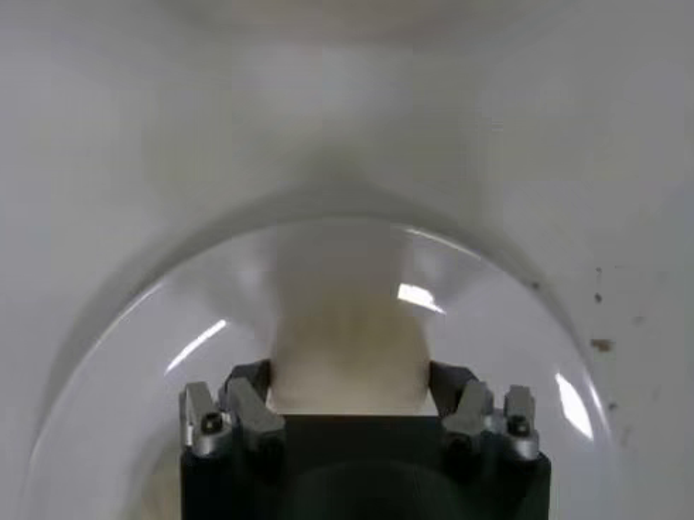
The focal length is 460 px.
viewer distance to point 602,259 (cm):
31
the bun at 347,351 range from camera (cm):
27
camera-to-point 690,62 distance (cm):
33
